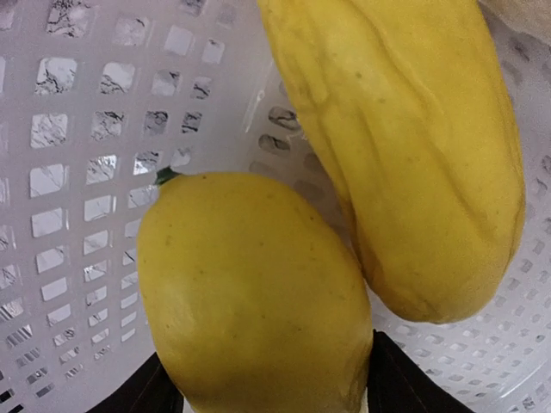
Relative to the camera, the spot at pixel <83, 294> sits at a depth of 7.1 centimetres.
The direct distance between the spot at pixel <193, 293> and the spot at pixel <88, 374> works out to 7.2 centimetres.
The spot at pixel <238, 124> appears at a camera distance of 9.4 centimetres.
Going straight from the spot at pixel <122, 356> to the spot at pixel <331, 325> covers 9.0 centimetres.
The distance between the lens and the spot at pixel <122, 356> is 10.1 centimetres.
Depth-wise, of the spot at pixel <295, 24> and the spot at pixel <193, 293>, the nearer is the spot at pixel <295, 24>.
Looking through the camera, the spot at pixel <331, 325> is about 6.5 centimetres away.
